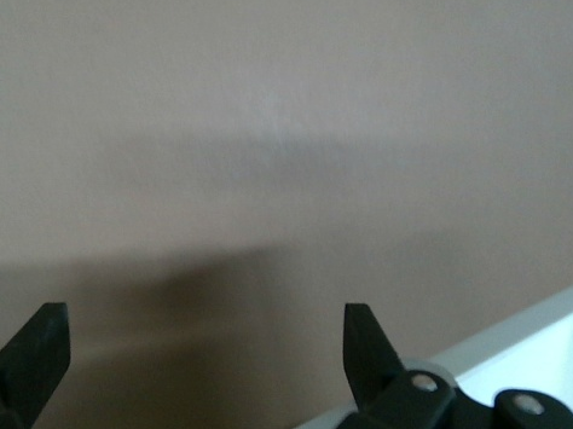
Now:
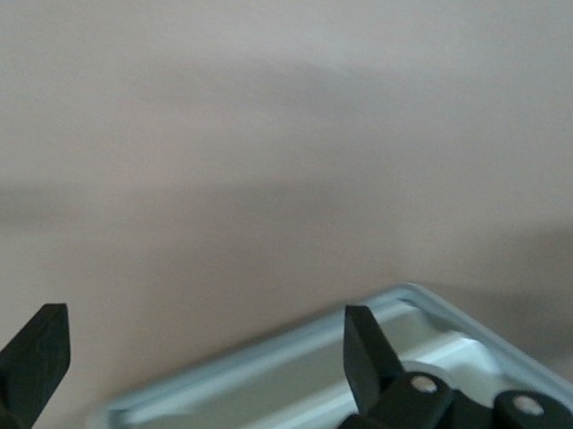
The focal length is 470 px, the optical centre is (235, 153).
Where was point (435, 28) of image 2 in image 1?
[388, 59]
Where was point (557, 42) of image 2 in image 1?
[531, 76]
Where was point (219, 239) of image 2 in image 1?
[115, 356]
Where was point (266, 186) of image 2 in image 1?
[180, 274]
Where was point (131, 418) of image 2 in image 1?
out of view
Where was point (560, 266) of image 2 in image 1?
hidden
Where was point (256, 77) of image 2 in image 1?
[157, 126]
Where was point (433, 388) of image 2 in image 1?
on the gripper
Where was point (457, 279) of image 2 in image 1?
hidden
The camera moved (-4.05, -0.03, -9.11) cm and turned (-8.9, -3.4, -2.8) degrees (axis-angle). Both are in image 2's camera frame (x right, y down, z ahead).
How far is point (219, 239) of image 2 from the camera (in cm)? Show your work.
Same point in image 1: (115, 356)
Lens distortion: small
With the camera's turn undone = (115, 356) rotated by (8.9, 3.4, 2.8) degrees = (142, 267)
Parallax in x = 142 − 219 = -77 px
Pixels from centre = 142 − 235 = -93 px
Depth = (focal length × move right − pixels from centre × move ahead) / parallax = (470 × (-4.05) − (-93) × (-9.11)) / (-77) = (-1903.5 − 847.23) / (-77) = -2750.73 / (-77) = 35.7 cm
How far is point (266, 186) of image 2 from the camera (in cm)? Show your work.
Same point in image 1: (180, 274)
Lens distortion: small
With the camera's turn undone = (180, 274) rotated by (8.9, 3.4, 2.8) degrees = (205, 196)
Parallax in x = 205 − 266 = -61 px
Pixels from centre = 205 − 235 = -30 px
Depth = (focal length × move right − pixels from centre × move ahead) / parallax = (470 × (-4.05) − (-30) × (-9.11)) / (-61) = (-1903.5 − 273.3) / (-61) = -2176.8 / (-61) = 35.7 cm
